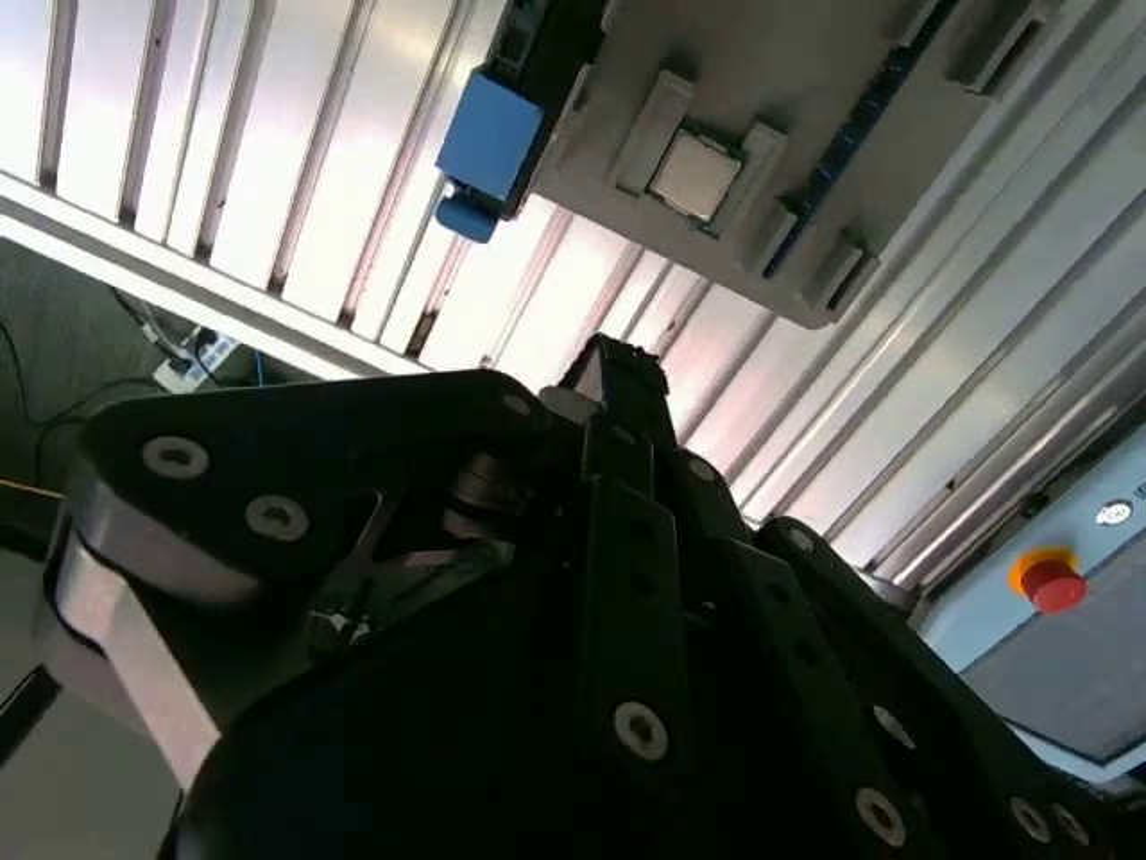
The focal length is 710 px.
3.4 cm wide hole, the blue block at pixel (495, 124) pass or not
Return a boolean.
Answer:
True
Now determine: the red button at pixel (1051, 583) or the blue block at pixel (495, 124), which is farther from the camera? Answer in a sentence.
Answer:
My answer is the red button.
